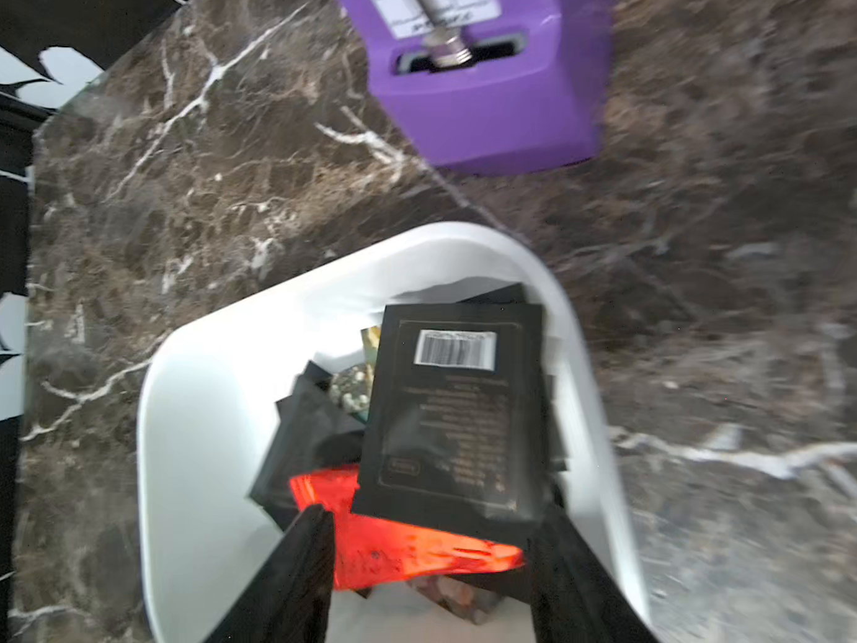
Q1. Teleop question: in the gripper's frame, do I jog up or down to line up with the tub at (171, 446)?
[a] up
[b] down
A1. [b]

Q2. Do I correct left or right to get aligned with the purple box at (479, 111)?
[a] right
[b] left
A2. [a]

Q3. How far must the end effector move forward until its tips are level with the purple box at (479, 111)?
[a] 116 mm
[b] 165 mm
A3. [a]

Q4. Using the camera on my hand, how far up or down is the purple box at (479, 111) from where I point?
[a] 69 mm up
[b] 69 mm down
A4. [a]

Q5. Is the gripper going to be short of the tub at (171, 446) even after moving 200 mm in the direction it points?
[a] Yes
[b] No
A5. [b]

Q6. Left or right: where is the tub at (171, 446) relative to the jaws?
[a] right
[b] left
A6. [b]

